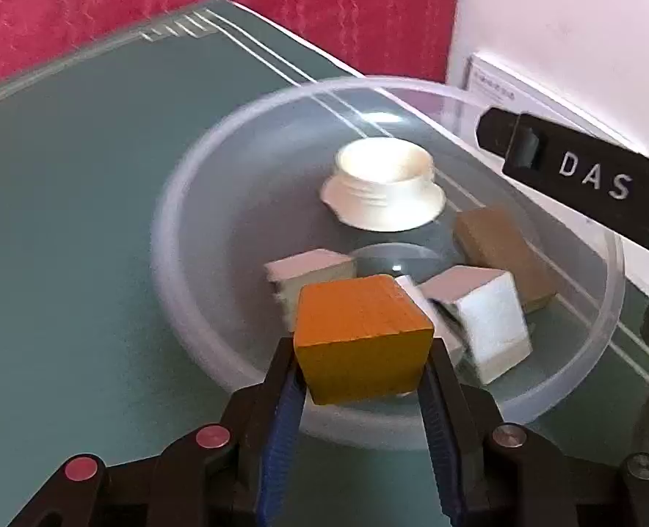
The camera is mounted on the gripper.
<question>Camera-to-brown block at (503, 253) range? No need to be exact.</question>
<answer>20cm, roughly.</answer>
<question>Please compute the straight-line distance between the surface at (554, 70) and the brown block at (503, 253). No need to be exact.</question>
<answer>It comes to 68cm.</answer>
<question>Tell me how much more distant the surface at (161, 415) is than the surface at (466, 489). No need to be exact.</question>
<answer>11cm behind.</answer>
